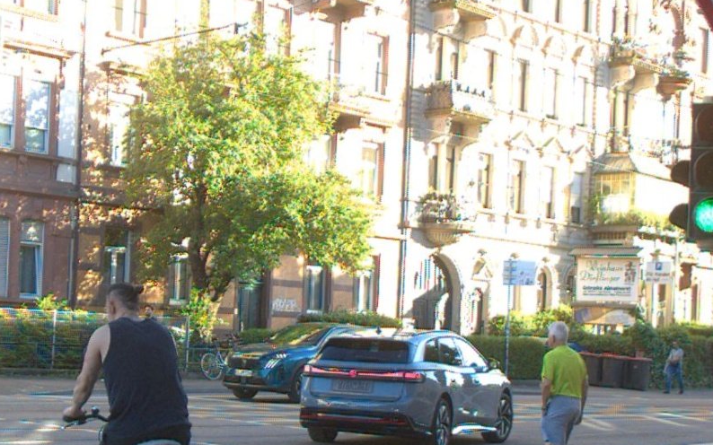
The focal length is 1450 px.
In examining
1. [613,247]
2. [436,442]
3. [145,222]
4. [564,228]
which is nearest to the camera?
[436,442]

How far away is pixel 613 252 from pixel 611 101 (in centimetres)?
1389

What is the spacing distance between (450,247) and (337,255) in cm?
1232

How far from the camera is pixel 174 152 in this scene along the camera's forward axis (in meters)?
37.7

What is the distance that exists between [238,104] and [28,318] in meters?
7.81

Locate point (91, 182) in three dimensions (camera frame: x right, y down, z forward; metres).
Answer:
(-7.40, -1.09, 40.11)

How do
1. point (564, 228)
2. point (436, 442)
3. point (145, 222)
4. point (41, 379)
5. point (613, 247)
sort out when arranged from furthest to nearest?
1. point (564, 228)
2. point (613, 247)
3. point (145, 222)
4. point (41, 379)
5. point (436, 442)

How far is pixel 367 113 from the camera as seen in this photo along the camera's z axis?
4820 cm

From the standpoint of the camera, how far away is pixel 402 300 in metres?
51.0

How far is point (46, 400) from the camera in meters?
25.5

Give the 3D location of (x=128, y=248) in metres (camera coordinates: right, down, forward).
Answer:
(-6.56, 0.68, 41.54)

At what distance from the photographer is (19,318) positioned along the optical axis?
32.8 metres

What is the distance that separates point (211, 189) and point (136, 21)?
744cm

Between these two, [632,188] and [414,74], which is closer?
[414,74]

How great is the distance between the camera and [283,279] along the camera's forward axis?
152 ft

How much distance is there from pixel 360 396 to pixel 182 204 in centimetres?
1991

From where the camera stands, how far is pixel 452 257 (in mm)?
53458

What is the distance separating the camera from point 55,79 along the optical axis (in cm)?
3910

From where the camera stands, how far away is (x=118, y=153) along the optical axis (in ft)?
135

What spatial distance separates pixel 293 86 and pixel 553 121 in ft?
72.6

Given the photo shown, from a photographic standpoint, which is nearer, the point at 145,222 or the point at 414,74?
the point at 145,222

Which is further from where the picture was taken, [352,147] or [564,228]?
[564,228]

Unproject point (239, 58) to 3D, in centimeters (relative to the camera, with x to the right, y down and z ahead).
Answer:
(-323, -428, 4010)
